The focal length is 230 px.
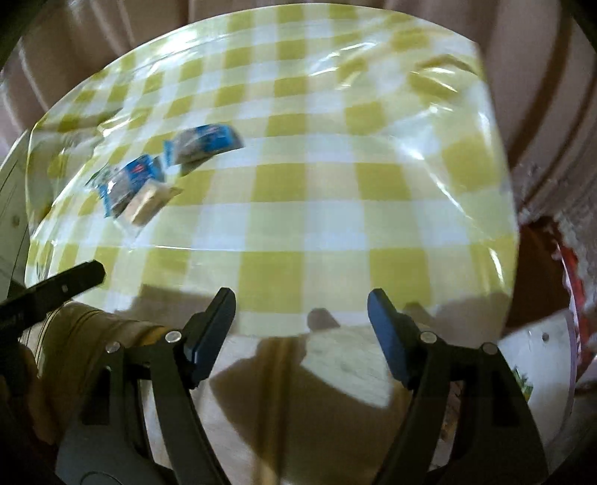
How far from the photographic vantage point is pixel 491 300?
0.506ft

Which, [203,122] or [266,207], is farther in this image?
[203,122]

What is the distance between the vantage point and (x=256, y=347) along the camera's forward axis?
0.160 m

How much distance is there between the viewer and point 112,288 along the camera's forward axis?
0.188m

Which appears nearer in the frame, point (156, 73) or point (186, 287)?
point (186, 287)

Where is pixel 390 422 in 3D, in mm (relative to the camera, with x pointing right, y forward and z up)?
(69, 122, -143)

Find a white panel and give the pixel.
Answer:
[541,336]

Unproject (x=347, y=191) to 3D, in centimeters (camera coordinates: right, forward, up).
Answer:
(4.7, 22.5, 4.5)

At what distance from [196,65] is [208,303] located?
47.3 cm

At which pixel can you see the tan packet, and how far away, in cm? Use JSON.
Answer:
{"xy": [149, 202], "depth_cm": 22.2}

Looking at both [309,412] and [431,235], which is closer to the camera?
[309,412]

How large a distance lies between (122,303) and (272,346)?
0.167m

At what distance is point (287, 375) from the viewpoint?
149 millimetres

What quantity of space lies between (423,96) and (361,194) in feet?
0.486

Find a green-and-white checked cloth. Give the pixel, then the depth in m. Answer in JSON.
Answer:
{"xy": [336, 179], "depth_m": 0.233}

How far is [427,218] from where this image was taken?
202 millimetres

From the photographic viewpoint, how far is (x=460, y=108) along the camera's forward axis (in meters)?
0.170

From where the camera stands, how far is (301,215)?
21.5cm

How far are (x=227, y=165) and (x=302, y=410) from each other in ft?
0.858

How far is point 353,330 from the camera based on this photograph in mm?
163
